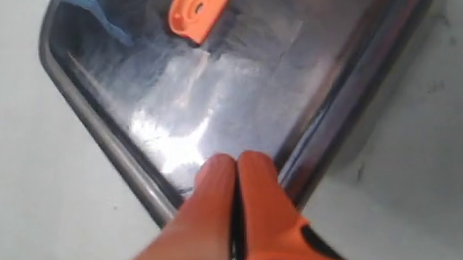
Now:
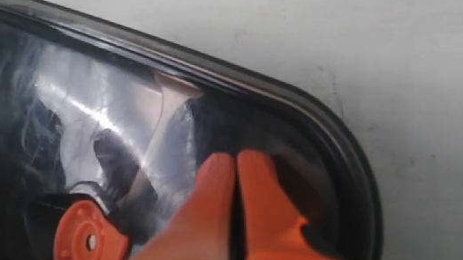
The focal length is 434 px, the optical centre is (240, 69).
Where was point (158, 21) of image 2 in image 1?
out of view
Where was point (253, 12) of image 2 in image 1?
out of view
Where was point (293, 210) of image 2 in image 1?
on the gripper
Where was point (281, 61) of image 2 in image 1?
out of view
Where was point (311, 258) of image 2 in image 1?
on the gripper
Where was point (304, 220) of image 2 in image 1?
on the gripper
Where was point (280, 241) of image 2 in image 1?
on the gripper
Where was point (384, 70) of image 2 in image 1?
out of view
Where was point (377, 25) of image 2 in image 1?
out of view
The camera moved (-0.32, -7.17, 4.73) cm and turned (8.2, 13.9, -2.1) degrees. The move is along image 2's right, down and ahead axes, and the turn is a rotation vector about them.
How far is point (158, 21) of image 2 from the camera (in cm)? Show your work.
Same point in image 1: out of view, so can't triangulate
Depth by eye ≈ 24.3 cm
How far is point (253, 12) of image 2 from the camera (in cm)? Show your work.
Same point in image 1: out of view, so can't triangulate
Depth by eye ≈ 21.9 cm
